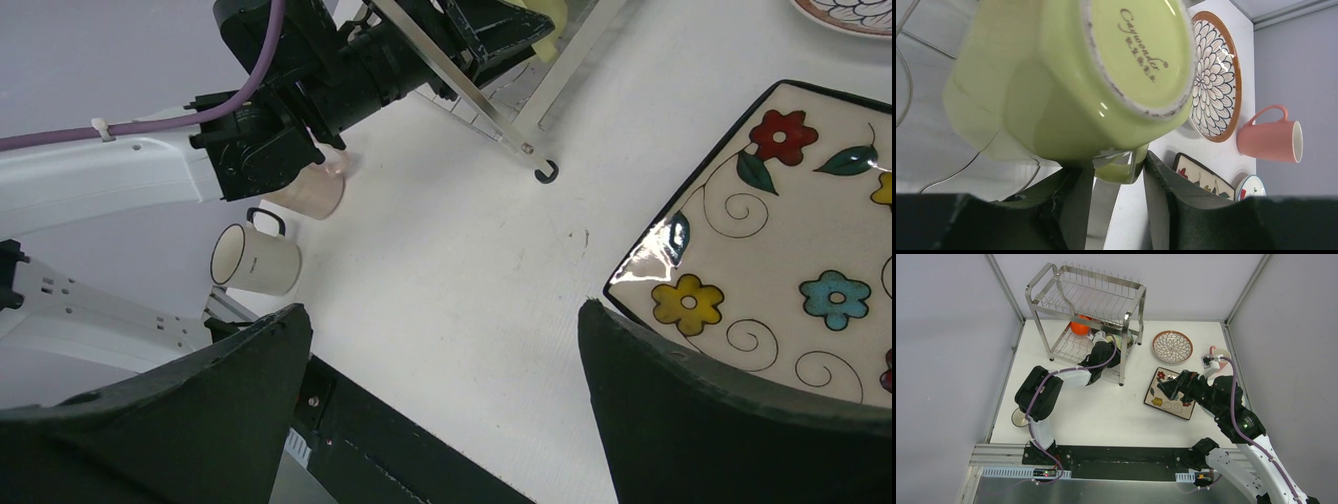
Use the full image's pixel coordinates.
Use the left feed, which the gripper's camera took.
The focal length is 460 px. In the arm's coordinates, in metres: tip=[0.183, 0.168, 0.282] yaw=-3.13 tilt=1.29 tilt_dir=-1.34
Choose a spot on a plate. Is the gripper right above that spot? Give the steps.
Plate: at (778, 252)
Where the gripper would land: (652, 369)
Error right in the picture ≈ 0.098 m
Error up in the picture ≈ 0.074 m
Picture right, in the arm's axes = (cos(yaw), sin(yaw)) = (cos(-3.13), sin(-3.13)) = (-1.000, -0.012)
Picture up, in the arm's axes = (-sin(yaw), cos(yaw)) = (0.012, -1.000)
Move = error right · picture right + error up · picture up = 0.098 · (-1.000, -0.012) + 0.074 · (0.012, -1.000) = (-0.097, -0.075) m
New position = tip + move = (0.183, 0.168) + (-0.097, -0.075) = (0.086, 0.093) m
Distance to move = √((-0.097)² + (-0.075)²) = 0.123 m
Lined up (within 0.02 m)? 0.123 ≥ 0.02, so no
